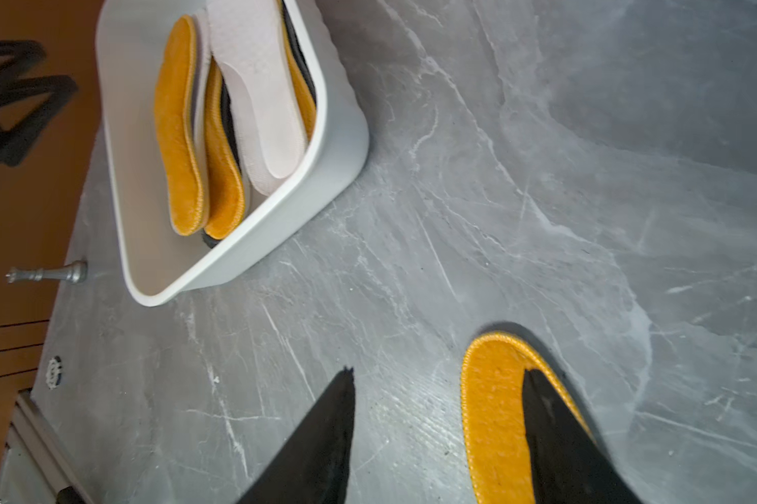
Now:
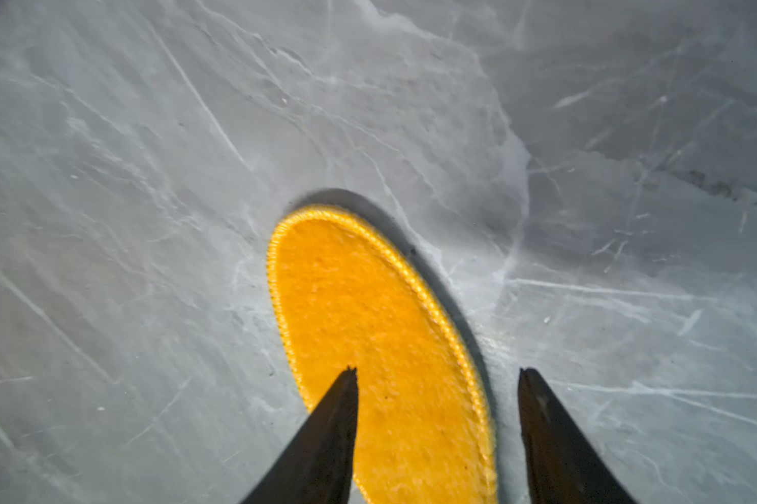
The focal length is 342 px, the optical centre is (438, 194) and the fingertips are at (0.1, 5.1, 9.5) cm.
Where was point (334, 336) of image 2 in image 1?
[502, 428]
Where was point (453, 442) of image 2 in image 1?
out of view
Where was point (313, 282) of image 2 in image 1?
[493, 385]
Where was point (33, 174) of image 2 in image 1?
[328, 284]
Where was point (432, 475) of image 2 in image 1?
out of view
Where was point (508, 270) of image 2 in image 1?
[637, 404]
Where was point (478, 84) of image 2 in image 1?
[613, 271]
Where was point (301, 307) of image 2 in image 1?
[481, 401]
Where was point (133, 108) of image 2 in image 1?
[396, 255]
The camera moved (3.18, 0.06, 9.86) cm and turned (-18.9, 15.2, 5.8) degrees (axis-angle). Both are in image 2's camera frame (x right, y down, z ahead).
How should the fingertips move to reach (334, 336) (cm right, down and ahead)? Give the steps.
In image 1: (502, 428)
Lens distortion: small
With the camera's turn undone = (502, 428) rotated by (18.9, -15.2, -5.8) degrees = (422, 284)
Disparity in x = 422 - 334 = 88 px
Pixels from centre = 422 - 438 = -16 px
Depth = (focal length * move right - pixels from centre * move ahead) / disparity = (342 * 3.18 - (-16) * 9.86) / 88 = (1087.56 - (-157.76)) / 88 = 1245.32 / 88 = 14.2 cm
Right of the camera: about -4.3 cm
Down from the camera: about 5.5 cm
From the fingertips = (right, down, depth) - fingertips = (-4.3, 5.5, 14.2) - (0.1, 5.1, 9.5) = (-4.4, 0.4, 4.7) cm
Between the fingers? no
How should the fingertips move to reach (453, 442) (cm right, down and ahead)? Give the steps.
In image 1: out of view, so can't triangulate
Depth: about 14.3 cm
Right of the camera: about 0.6 cm
Down from the camera: about 9.7 cm
From the fingertips = (right, down, depth) - fingertips = (0.6, 9.7, 14.3) - (0.1, 5.1, 9.5) = (0.5, 4.6, 4.8) cm
Between the fingers? no
